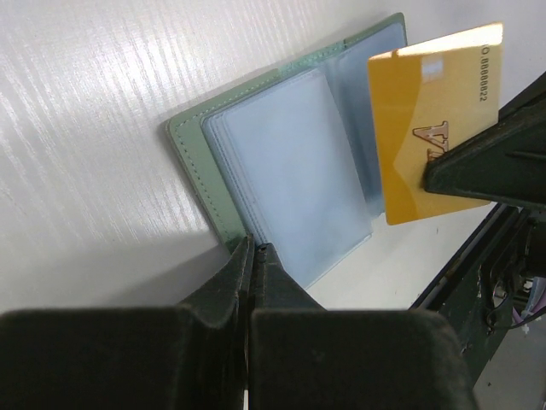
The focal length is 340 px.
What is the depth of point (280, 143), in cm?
14.8
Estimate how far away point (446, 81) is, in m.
0.140
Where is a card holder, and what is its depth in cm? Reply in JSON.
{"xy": [277, 153], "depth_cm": 14.8}
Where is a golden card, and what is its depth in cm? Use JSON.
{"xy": [435, 89], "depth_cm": 14.2}
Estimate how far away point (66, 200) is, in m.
0.109
